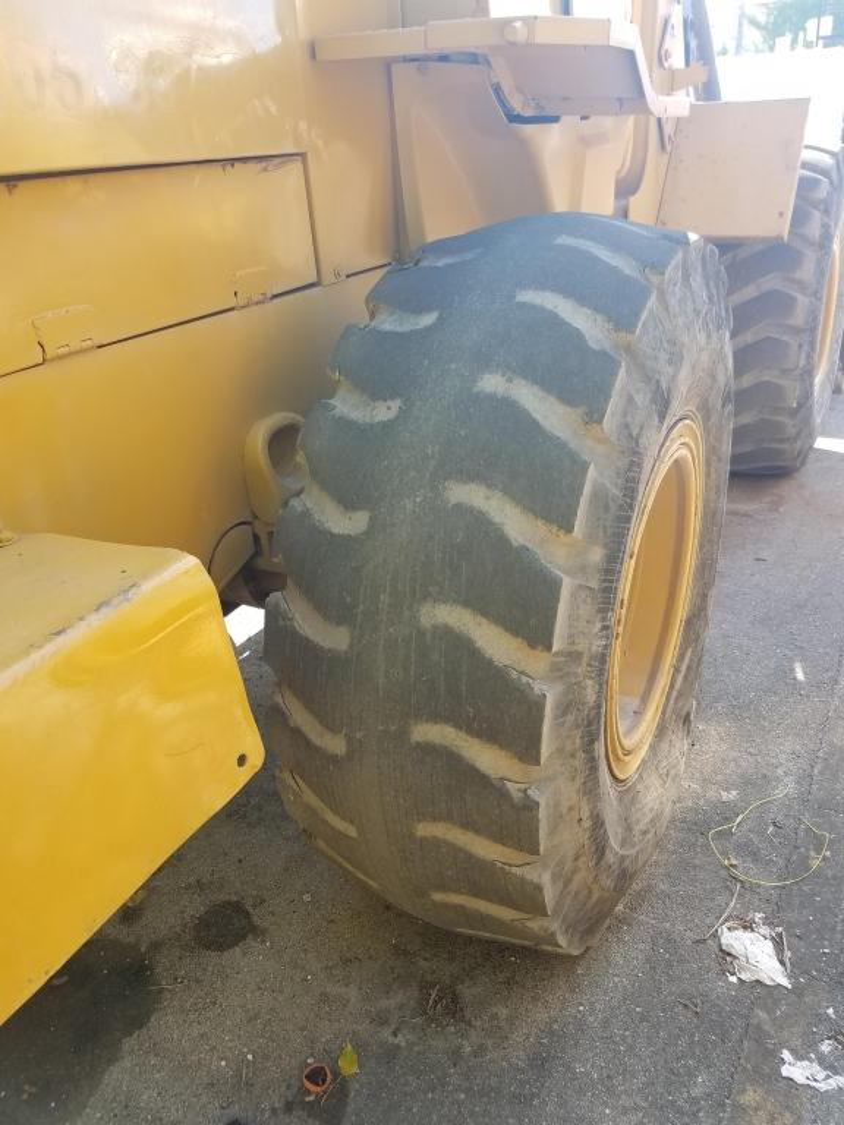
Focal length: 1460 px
Please, the length of the large rubber tire at (494, 573)?
1.21 metres
What's the depth of the yellow cord on ground at (767, 881) in this frame?
3.17 metres
Please check if the white paper debris at (753, 951)'s width goes beyond 0.07 metres.
yes
What's the yellow cord on ground at (767, 881)'s width?
0.26 metres
Which of the large rubber tire at (494, 573) or the white paper debris at (753, 951) is the shorter distance from the camera?
the large rubber tire
